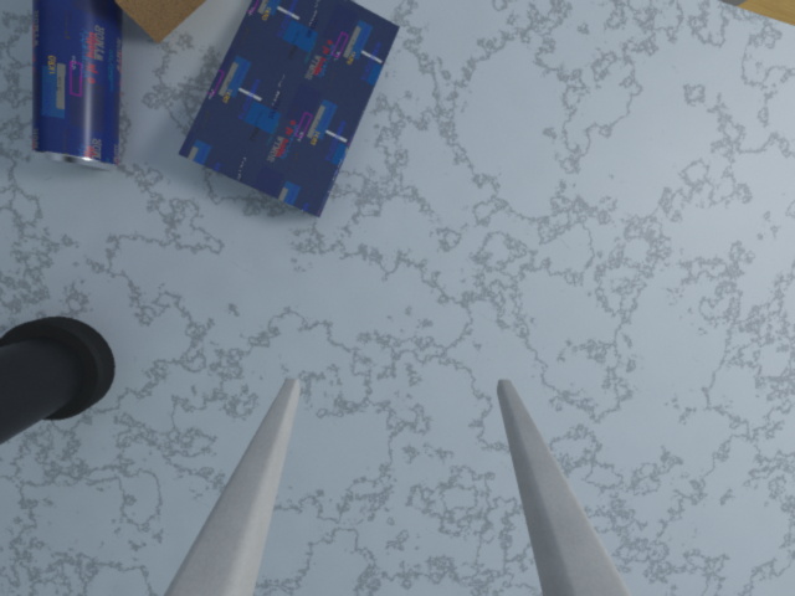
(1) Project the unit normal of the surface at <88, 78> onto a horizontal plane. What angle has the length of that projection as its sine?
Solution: Approximately 44°.
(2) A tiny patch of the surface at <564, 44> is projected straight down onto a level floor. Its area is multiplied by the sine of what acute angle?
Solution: Approximately 90°.
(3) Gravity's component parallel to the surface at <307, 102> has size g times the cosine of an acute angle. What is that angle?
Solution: Approximately 80°.
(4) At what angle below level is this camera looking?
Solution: Approximately 80°.
